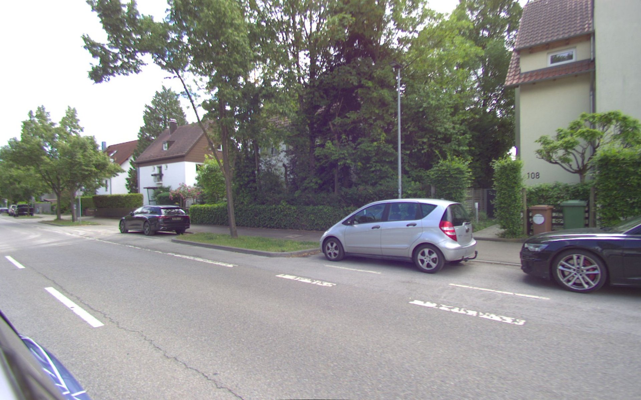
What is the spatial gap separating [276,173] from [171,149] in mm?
23214

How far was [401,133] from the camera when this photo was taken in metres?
13.4

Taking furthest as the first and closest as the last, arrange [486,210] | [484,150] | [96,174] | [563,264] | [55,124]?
[55,124]
[96,174]
[484,150]
[486,210]
[563,264]

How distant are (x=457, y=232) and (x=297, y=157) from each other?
13.5 meters

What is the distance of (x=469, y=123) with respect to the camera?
15218 mm

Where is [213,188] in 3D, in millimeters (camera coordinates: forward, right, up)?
(25270, -7737, 795)

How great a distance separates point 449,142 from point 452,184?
6.45 meters

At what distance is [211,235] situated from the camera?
576 inches

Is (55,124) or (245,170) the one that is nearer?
(245,170)

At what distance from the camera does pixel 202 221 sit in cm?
2102

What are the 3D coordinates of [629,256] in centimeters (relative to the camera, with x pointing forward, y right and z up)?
(514, 484, -87)

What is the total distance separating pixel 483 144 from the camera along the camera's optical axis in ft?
55.2

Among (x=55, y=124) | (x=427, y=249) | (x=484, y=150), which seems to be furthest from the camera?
(x=55, y=124)

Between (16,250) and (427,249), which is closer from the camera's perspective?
(427,249)

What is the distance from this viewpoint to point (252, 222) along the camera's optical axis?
17765mm

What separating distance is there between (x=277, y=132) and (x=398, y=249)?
1185 cm

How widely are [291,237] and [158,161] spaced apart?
3088 cm

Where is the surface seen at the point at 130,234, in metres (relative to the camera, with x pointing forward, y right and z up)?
(17.43, -9.67, -1.79)

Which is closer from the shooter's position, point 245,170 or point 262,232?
point 262,232

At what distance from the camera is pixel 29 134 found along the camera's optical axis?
30.6m

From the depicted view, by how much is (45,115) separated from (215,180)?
2040 centimetres

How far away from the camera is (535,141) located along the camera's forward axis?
44.6ft

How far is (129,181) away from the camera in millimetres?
46854
